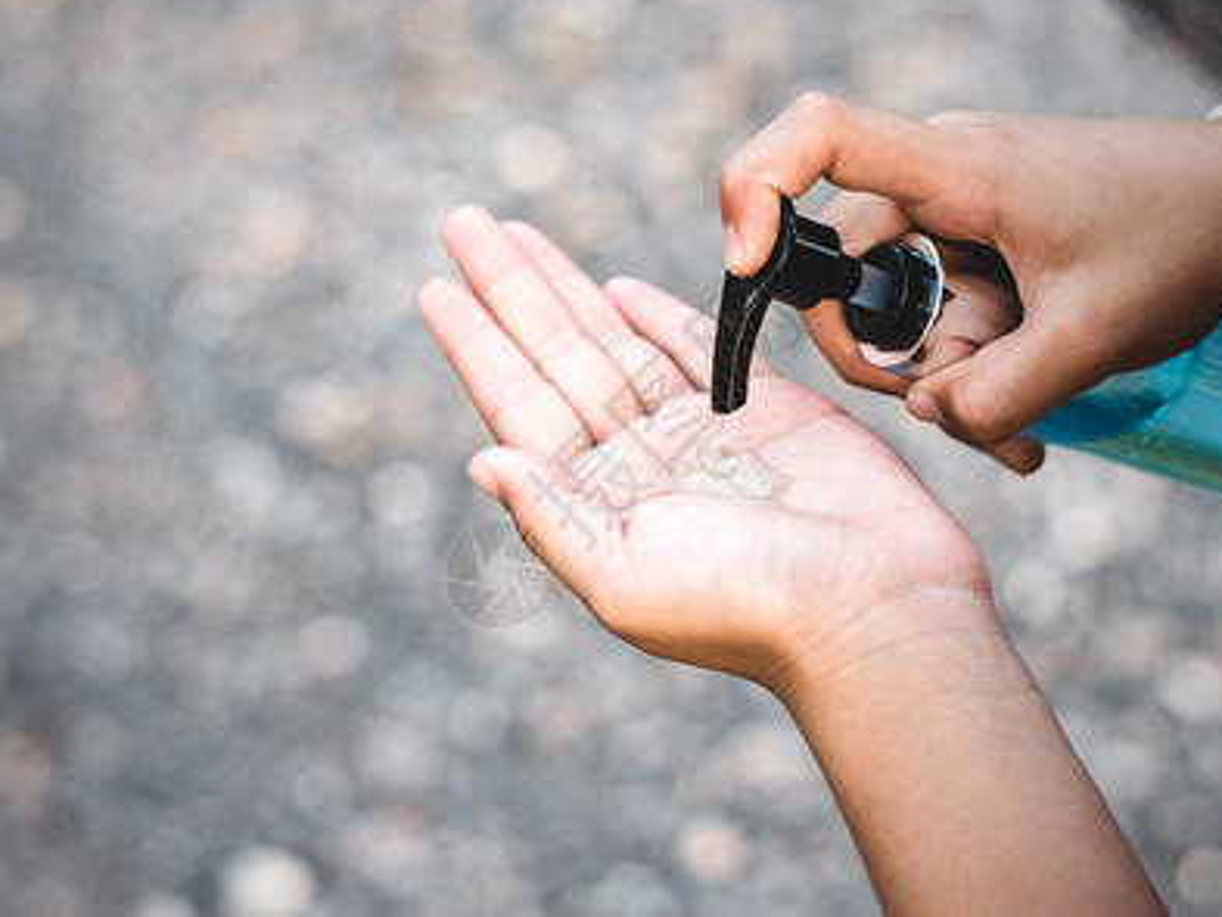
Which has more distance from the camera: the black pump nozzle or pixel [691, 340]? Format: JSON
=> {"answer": "pixel [691, 340]"}
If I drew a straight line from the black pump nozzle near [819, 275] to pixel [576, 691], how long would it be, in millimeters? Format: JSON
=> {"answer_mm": 238}
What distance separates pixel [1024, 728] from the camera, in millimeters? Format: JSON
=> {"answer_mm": 400}
